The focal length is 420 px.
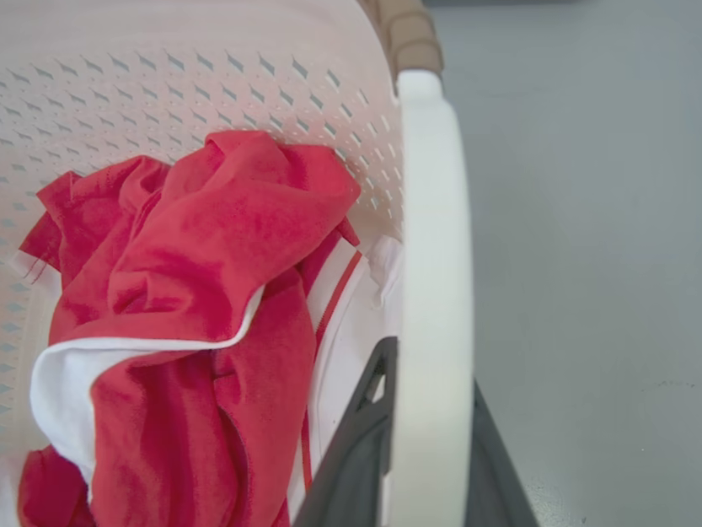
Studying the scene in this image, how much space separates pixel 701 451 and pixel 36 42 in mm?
304

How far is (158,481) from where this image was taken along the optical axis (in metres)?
0.14

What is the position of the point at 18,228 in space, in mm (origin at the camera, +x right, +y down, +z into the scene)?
(-161, -17, 223)

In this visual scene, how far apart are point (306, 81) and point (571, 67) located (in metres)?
0.16

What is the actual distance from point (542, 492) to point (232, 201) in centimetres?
19.0

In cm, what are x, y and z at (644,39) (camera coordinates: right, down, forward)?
(15.5, -12.0, 20.2)

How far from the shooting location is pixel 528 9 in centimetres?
22.4

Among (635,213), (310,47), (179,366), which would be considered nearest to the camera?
(310,47)

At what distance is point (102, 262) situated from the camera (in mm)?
199

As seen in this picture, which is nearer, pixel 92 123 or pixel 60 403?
pixel 60 403

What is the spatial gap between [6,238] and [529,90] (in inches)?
10.86

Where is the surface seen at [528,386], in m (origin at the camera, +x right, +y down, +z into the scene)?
(0.088, 0.061, 0.195)

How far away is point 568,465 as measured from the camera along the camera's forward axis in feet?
0.60

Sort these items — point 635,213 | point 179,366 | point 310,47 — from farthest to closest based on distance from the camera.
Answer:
point 635,213
point 179,366
point 310,47

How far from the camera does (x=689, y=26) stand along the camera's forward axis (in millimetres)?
196

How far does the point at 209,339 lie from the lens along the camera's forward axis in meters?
0.14

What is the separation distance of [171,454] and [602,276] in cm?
19.8

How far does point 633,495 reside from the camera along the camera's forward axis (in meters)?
0.17

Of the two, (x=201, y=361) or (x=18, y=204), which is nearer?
(x=201, y=361)

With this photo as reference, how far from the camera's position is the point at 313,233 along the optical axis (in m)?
0.15

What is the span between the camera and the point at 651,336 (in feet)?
0.60

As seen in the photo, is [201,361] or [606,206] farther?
[606,206]

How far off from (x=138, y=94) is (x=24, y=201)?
0.10m
